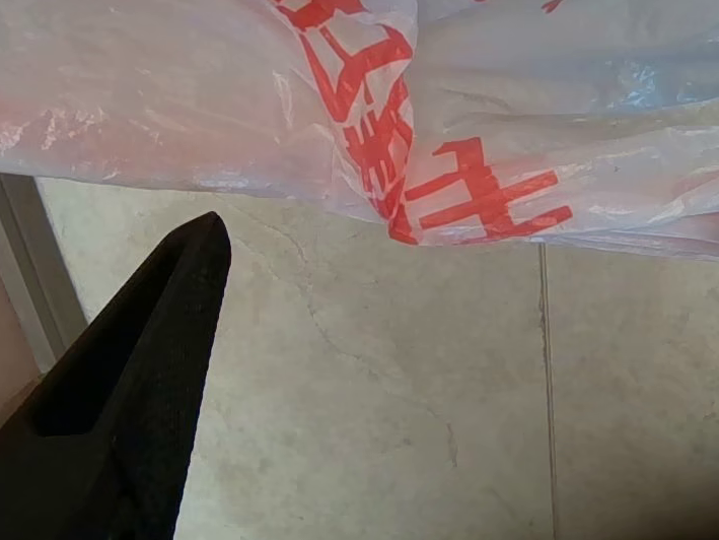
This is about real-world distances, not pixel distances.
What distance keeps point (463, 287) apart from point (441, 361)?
0.163 feet

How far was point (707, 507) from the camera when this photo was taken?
40.8cm

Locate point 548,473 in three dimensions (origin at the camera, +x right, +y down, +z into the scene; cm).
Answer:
(12.0, 12.9, 41.4)

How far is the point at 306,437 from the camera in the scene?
16.89 inches

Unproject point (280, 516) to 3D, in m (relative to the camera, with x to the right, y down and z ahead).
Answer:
(-0.052, 0.165, 0.456)

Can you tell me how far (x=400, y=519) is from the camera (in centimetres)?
44.2

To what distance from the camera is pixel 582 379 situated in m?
0.385

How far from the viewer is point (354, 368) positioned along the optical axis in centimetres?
40.4

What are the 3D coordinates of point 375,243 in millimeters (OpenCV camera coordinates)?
(10, -15, 375)

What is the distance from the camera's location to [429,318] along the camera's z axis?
0.384 metres

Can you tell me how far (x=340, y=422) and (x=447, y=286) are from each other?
0.115 meters

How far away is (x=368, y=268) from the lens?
380mm

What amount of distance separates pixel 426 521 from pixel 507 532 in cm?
5.4

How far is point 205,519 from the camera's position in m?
0.467

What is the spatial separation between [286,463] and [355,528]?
0.219 ft

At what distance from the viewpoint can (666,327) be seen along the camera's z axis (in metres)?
0.365

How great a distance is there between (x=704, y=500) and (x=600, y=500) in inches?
2.60

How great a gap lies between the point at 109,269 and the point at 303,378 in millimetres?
137
